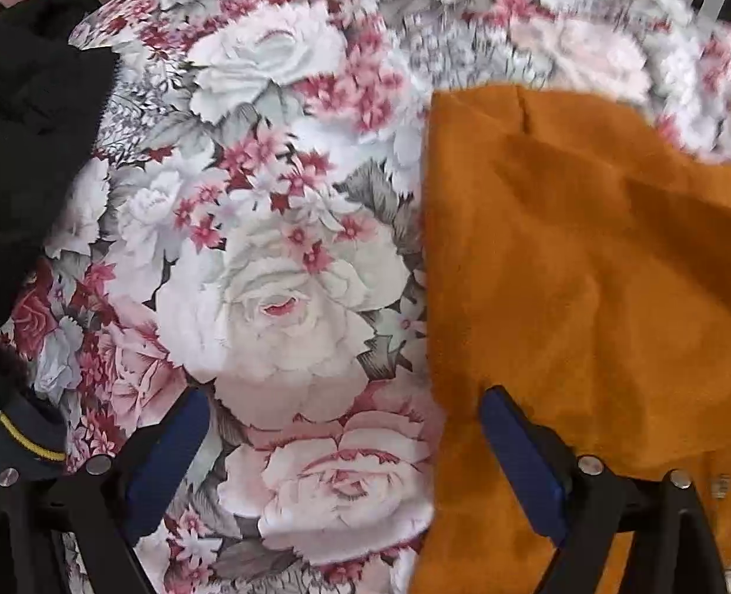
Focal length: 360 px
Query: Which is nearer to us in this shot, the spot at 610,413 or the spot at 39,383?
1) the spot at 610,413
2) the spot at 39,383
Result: 1)
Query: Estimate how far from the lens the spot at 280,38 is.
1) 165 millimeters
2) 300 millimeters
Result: 1)
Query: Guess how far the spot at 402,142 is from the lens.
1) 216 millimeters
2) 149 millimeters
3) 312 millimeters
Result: 2)
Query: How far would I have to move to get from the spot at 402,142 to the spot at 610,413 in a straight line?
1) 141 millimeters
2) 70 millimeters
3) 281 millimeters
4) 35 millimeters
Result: 1)
